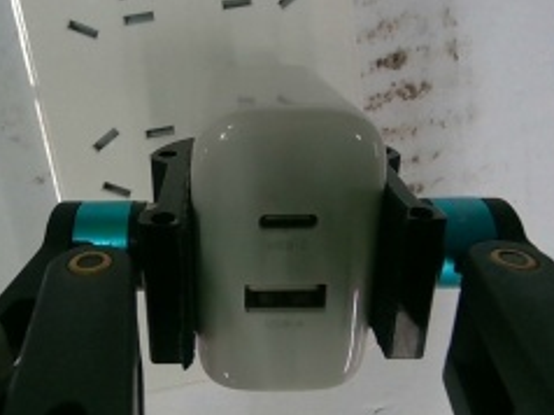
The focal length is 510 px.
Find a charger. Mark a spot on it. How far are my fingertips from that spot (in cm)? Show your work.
Where the fingertips would meet: at (260, 220), depth ≈ 11.2 cm
Charger: at (285, 252), depth ≈ 9.1 cm
Ahead = object depth - fingertip depth = 9.1 - 11.2 = -2.1 cm
Right of the fingertips ≈ 0.3 cm
Down from the fingertips ≈ 0.4 cm
Total distance = √(ahead² + right² + down²) = √((-2.1)² + 0.3² + 0.4²) = 2.2 cm
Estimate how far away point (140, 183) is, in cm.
13.6
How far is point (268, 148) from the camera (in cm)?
8.6
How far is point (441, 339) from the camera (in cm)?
18.5
